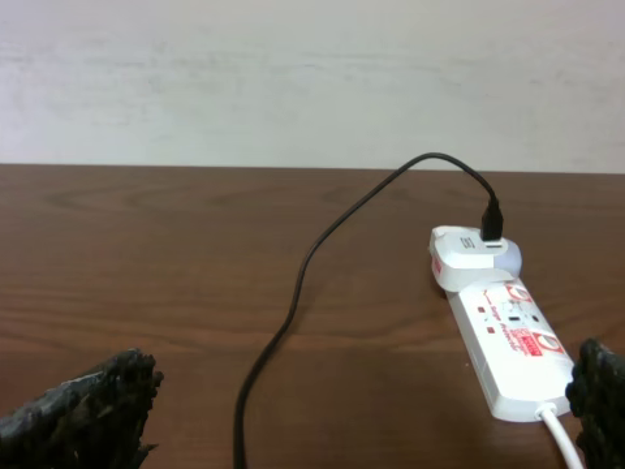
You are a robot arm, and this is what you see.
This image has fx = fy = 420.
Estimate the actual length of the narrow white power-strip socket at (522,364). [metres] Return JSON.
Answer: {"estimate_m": 0.148}
